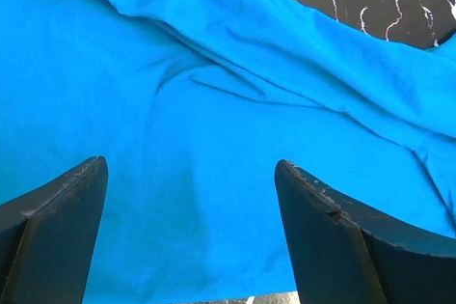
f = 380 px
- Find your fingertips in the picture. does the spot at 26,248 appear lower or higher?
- lower
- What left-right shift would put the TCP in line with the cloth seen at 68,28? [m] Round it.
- left: 0.08 m
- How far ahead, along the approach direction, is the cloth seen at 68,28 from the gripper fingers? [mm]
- around 118 mm
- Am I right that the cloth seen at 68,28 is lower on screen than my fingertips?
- no
